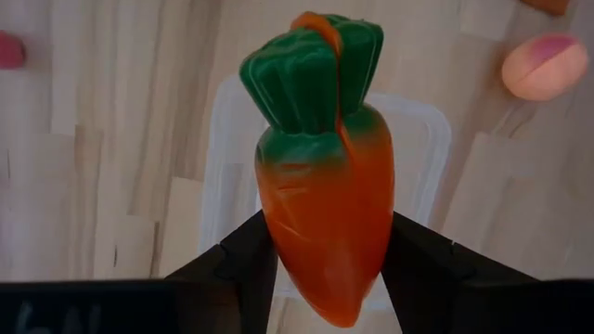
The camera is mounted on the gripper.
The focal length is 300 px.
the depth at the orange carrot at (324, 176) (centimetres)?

7.1cm

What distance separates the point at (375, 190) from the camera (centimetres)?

7.5cm

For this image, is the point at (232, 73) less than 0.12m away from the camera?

No

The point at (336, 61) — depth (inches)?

2.6in

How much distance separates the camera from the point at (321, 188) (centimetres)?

7.2cm

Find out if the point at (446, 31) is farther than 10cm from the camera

Yes

